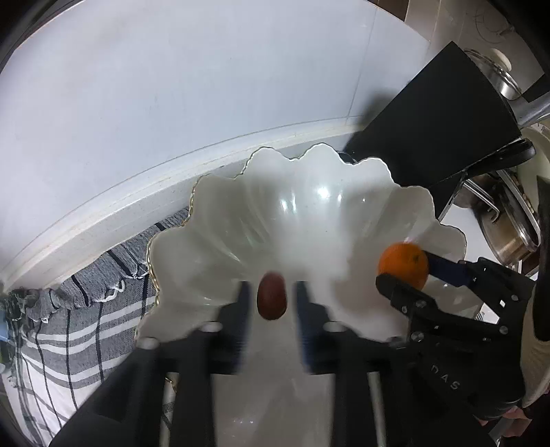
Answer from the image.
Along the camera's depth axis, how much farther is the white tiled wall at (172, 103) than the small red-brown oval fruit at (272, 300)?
2.9cm
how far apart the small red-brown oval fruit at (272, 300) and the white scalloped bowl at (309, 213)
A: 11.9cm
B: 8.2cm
A
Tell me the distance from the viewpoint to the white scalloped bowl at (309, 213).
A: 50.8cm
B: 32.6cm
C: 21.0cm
C
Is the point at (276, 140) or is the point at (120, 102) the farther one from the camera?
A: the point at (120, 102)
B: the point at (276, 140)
B
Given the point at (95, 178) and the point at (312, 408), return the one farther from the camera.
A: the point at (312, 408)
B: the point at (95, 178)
B
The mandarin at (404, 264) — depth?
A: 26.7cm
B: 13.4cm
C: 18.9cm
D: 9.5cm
B
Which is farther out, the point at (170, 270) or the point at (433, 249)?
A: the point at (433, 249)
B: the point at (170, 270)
A
